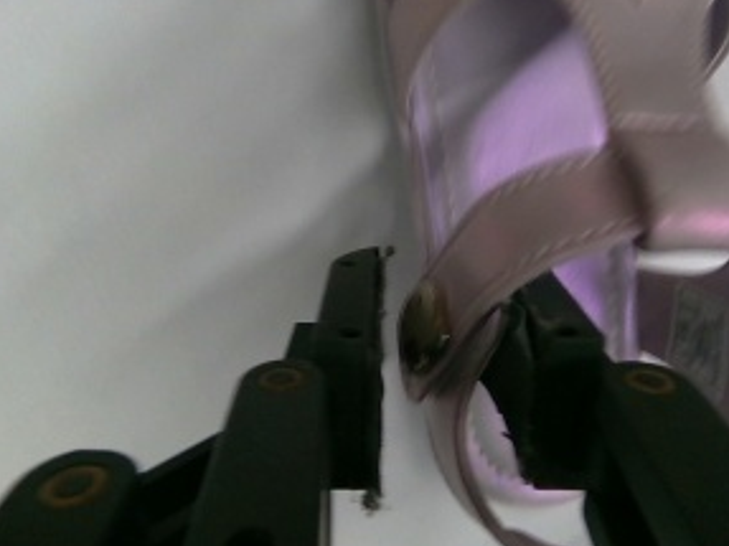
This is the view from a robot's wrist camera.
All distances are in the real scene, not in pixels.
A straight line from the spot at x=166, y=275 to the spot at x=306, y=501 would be 104 mm long.
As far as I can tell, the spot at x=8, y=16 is 135 mm from the camera.
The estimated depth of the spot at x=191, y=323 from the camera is 147 mm.
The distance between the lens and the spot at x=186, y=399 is 151 mm.
